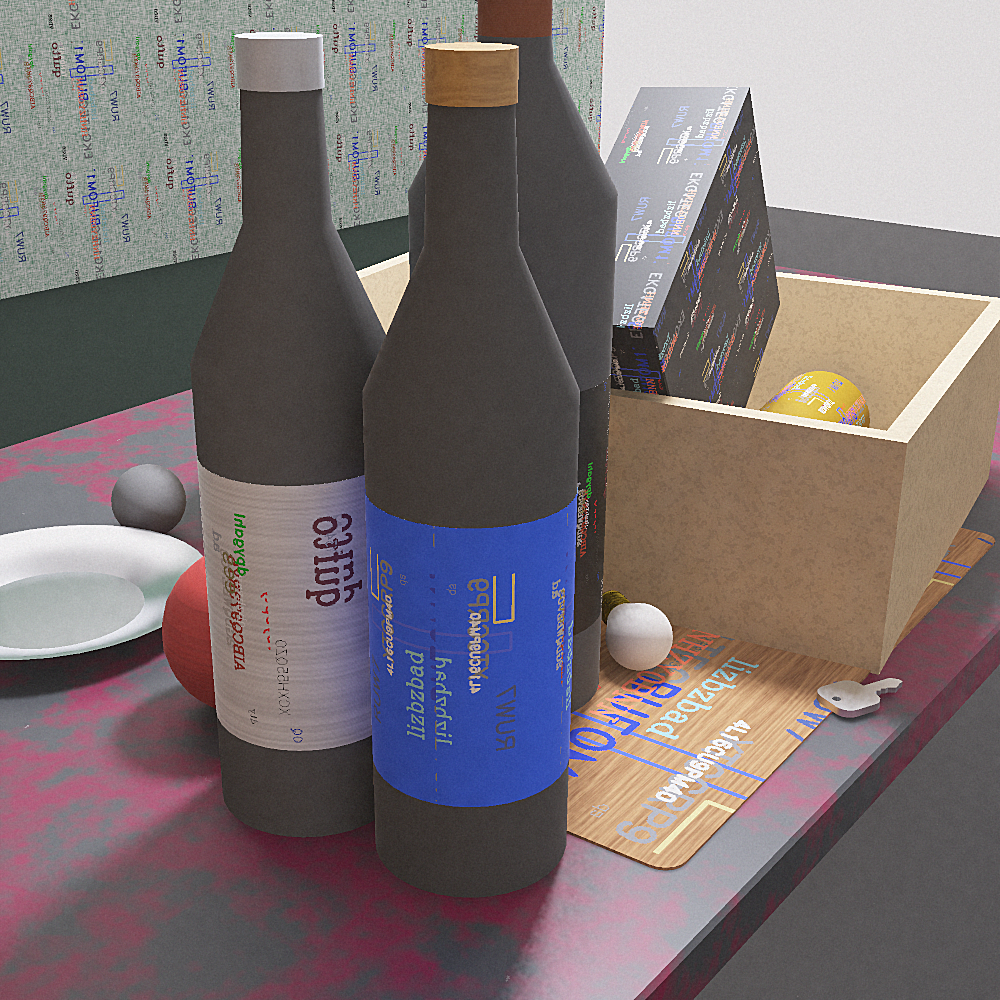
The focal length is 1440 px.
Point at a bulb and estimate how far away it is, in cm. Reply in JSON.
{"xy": [635, 632], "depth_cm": 68.2}
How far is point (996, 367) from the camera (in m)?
0.884
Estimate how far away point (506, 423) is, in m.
0.469
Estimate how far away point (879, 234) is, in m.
5.073
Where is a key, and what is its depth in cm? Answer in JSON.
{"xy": [855, 696], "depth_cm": 67.1}
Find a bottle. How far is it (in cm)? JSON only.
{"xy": [471, 519], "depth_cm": 48.0}
